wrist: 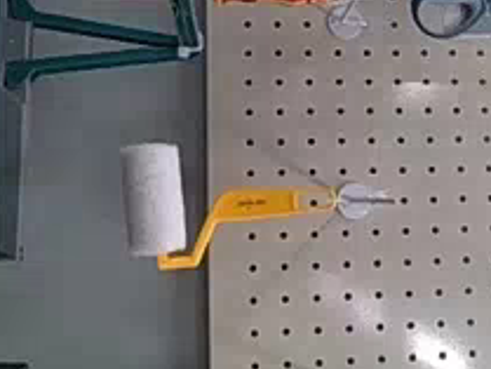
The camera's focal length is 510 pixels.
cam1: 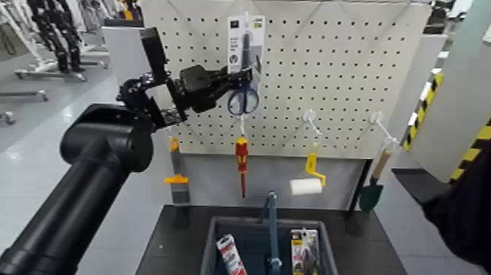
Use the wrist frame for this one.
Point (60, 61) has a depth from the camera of 341 millimetres.
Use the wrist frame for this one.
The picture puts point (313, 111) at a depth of 482 millimetres.
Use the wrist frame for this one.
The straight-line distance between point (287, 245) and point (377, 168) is 113 millimetres.
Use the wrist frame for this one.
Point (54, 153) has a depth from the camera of 508 millimetres.
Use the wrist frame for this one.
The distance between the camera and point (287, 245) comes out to 471 millimetres.
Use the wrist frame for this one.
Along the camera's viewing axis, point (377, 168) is 478 millimetres out.
